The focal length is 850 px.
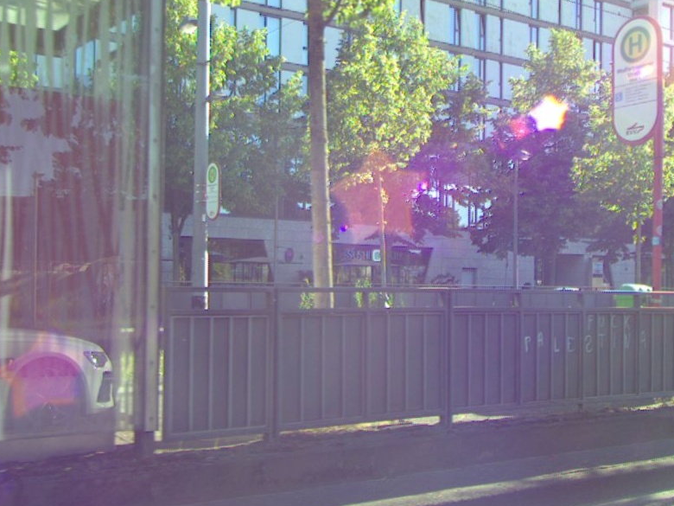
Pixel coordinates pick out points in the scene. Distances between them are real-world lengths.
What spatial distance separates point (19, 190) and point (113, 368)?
43.8 inches

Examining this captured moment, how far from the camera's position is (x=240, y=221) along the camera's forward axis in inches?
1859

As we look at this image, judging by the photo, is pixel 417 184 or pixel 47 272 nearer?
pixel 47 272

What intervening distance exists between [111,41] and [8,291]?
1556mm

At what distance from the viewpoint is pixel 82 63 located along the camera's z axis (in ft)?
17.5

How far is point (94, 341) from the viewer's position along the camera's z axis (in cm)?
472

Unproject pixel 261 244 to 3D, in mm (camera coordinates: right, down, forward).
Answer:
(-4428, -454, 48153)

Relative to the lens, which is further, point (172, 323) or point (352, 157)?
point (352, 157)

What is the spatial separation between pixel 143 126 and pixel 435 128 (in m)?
31.5

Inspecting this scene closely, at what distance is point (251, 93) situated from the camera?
102ft

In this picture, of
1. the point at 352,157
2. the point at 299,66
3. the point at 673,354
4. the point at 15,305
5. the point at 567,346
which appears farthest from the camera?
the point at 352,157

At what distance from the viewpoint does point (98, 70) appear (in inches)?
188

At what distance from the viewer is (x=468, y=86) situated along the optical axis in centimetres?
3651

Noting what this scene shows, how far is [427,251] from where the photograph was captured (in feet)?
182

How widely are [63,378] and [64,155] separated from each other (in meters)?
1.20

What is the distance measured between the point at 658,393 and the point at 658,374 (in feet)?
0.59

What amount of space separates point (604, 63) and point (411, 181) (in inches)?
1043

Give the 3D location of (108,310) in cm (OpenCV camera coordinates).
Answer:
(-132, 32, 480)

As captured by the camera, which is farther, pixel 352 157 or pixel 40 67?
pixel 352 157

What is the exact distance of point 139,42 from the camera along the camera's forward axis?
4.77m

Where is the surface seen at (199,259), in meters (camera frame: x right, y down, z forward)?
(-3.00, 0.13, 18.00)

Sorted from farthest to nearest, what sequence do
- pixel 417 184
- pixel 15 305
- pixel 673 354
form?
pixel 417 184 > pixel 673 354 > pixel 15 305

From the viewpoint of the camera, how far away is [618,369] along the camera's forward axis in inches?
285
